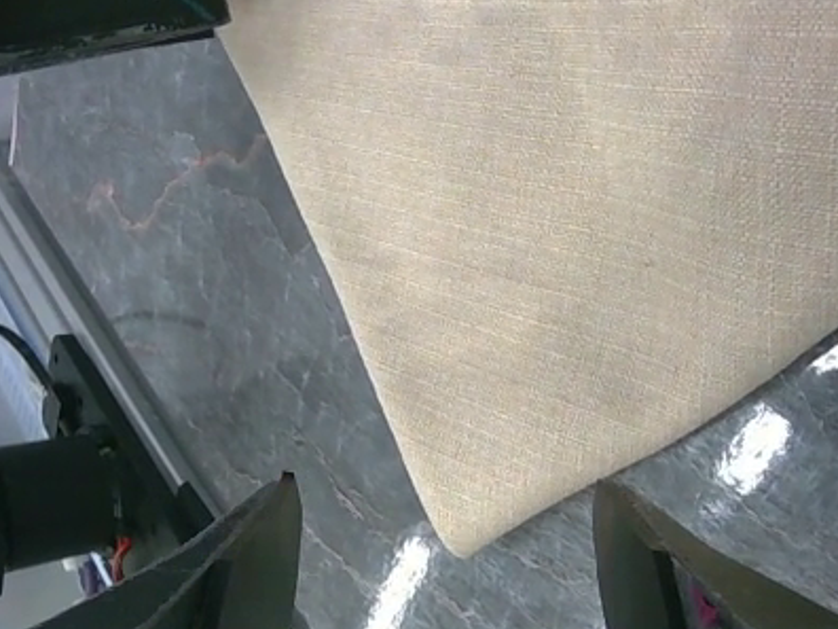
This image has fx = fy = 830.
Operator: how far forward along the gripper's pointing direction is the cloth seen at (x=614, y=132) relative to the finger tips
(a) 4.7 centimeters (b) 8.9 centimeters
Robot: (b)
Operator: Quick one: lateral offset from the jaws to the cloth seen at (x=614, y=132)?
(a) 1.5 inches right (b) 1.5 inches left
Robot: (a)
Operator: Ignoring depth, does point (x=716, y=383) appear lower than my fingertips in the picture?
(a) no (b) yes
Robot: (a)
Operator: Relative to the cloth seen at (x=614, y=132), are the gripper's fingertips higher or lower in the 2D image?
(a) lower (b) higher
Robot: (a)
